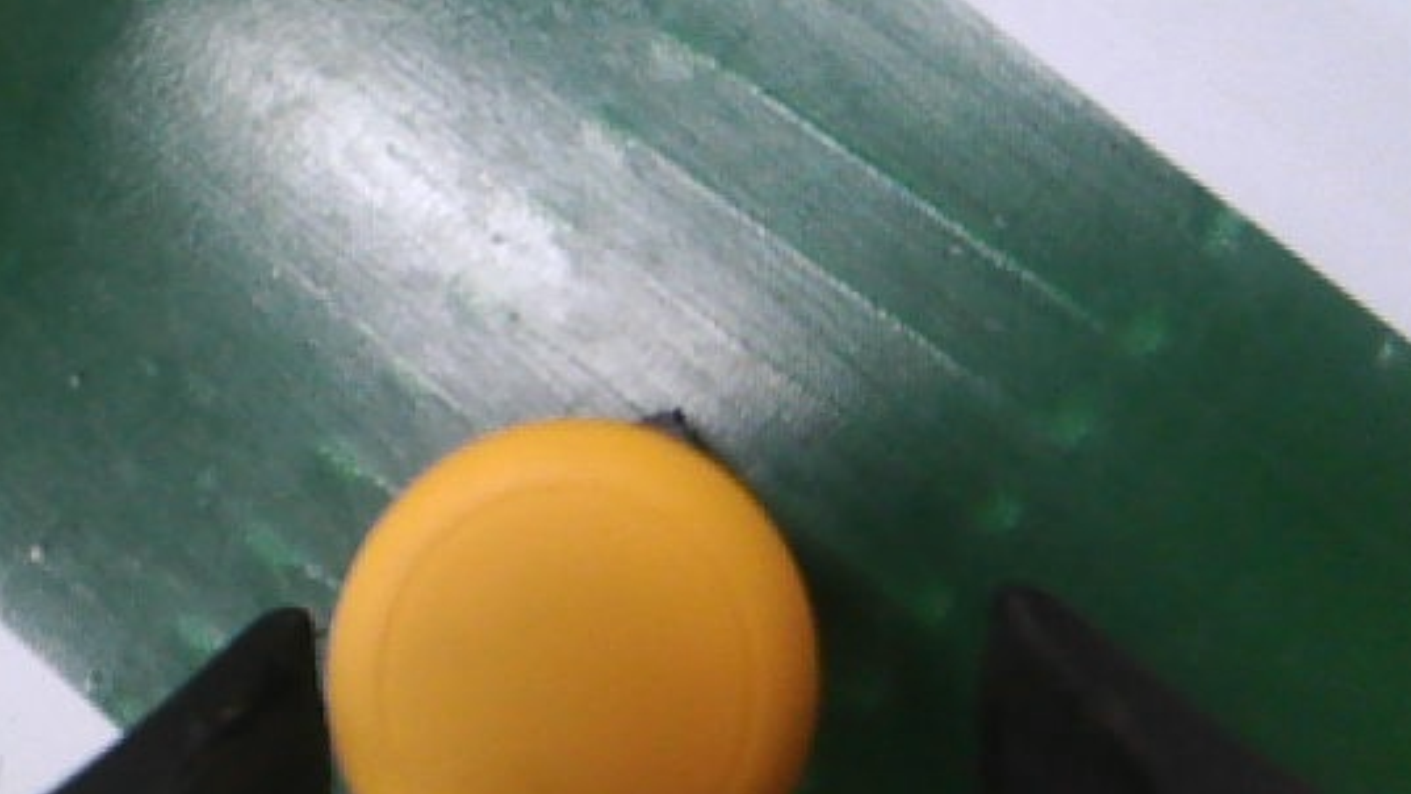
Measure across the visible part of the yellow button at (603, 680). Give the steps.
Real span ≈ 3.8 cm
Opposite edges: (327, 680), (815, 680)
Apparent span = 815 − 327 = 488 px
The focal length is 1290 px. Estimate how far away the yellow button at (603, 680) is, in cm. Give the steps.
Depth = focal length × real span / apparent span = 1290 × 3.8 / 488 = 10.0 cm
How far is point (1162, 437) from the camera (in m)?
0.172
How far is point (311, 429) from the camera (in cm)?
17.9
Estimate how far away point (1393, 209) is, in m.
0.244
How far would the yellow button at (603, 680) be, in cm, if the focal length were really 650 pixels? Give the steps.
Depth = focal length × real span / apparent span = 650 × 3.8 / 488 = 5.1 cm
